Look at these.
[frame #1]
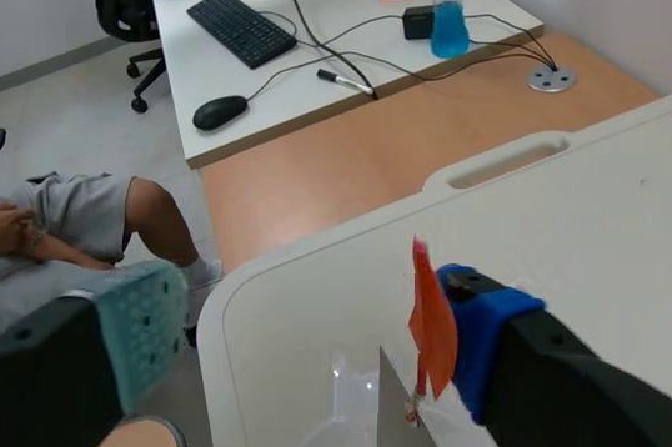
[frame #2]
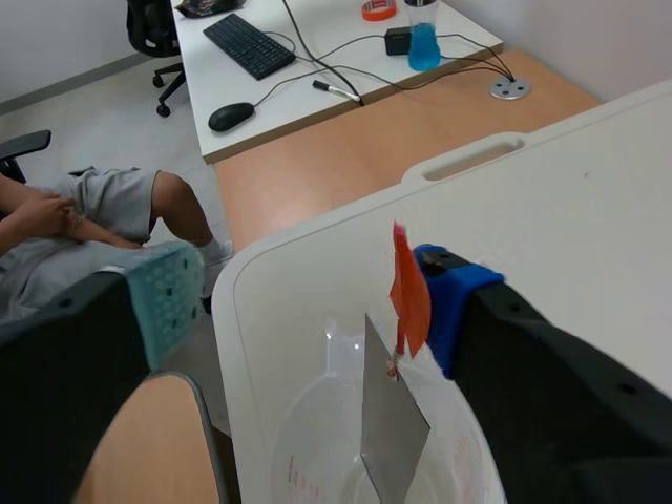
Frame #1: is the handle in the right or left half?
right

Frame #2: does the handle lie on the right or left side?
right

